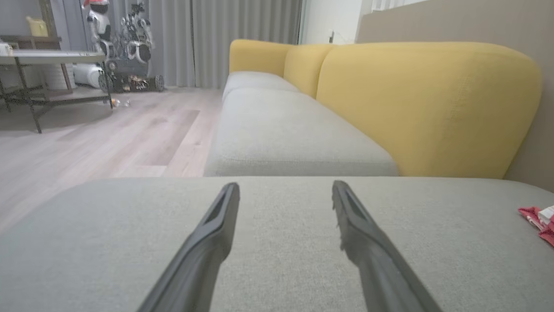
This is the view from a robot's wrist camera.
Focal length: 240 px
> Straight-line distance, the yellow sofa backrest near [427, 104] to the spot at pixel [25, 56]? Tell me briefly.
About 2049 mm.
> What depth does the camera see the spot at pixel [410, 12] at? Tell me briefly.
1226 mm.
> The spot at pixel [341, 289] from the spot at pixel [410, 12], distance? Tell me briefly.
roughly 1463 mm
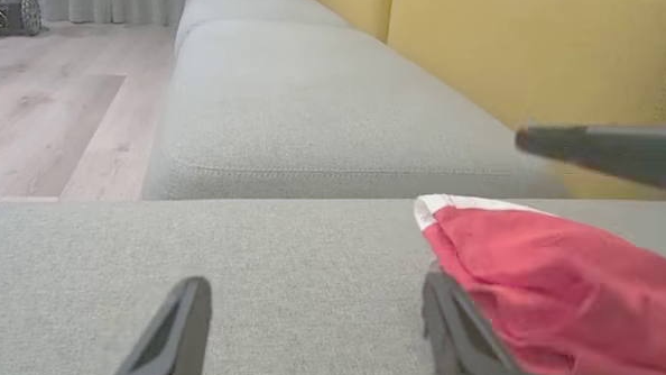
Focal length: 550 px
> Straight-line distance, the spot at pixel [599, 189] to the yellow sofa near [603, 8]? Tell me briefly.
About 246 mm.
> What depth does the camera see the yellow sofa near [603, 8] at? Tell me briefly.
780 mm.
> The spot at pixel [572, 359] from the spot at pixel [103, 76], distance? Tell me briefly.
roughly 2374 mm
